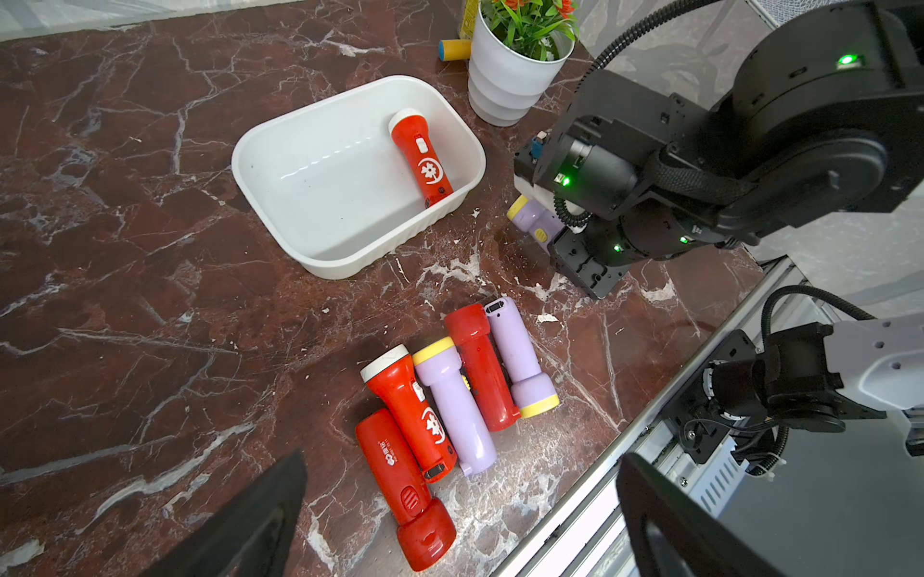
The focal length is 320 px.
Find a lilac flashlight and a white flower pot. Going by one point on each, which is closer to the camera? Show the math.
Lilac flashlight: pixel (534, 393), depth ≈ 32.7 cm
White flower pot: pixel (508, 79), depth ≈ 41.0 cm
Depths: 32.7 < 41.0
Closer: lilac flashlight
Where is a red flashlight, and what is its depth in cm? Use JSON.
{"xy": [467, 323], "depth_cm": 33.5}
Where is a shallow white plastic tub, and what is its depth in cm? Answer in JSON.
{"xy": [319, 165], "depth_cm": 38.9}
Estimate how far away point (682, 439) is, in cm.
38.5
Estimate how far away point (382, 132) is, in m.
0.423
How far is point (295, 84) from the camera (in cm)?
42.5
